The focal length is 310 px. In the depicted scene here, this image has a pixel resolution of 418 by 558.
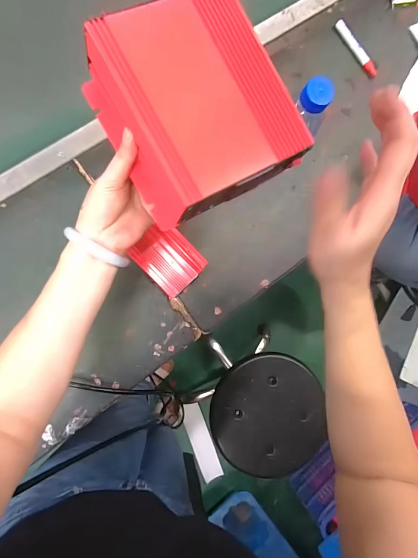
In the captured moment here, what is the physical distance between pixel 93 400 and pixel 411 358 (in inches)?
65.74

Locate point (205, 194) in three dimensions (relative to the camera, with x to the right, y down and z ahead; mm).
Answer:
(-3, -71, 265)

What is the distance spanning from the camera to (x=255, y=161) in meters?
0.28

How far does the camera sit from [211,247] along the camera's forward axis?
1.969 feet

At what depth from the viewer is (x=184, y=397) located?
1.22 metres

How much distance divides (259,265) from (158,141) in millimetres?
385

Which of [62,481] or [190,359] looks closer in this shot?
[62,481]

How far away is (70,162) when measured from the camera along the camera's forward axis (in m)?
0.56

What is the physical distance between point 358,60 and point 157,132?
608 millimetres

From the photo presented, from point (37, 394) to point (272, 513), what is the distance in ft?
4.43

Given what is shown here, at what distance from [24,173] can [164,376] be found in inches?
35.17

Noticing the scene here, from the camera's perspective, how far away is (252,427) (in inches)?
32.55

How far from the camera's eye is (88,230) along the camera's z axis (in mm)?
325

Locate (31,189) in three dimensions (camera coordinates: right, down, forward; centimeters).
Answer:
(-31.4, -15.7, 55.2)

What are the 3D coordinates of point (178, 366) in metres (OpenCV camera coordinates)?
(-0.128, 0.364, 1.296)

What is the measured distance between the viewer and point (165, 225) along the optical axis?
32.0 centimetres

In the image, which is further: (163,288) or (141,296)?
(141,296)

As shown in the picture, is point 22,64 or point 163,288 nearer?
point 163,288

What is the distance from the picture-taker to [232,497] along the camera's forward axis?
117.6 cm

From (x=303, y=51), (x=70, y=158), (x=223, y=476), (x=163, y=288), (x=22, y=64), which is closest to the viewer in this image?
(x=163, y=288)

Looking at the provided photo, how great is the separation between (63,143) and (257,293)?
44.4cm

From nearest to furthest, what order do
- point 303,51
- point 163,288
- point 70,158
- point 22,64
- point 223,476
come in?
point 163,288, point 70,158, point 303,51, point 22,64, point 223,476

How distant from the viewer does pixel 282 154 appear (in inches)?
11.11
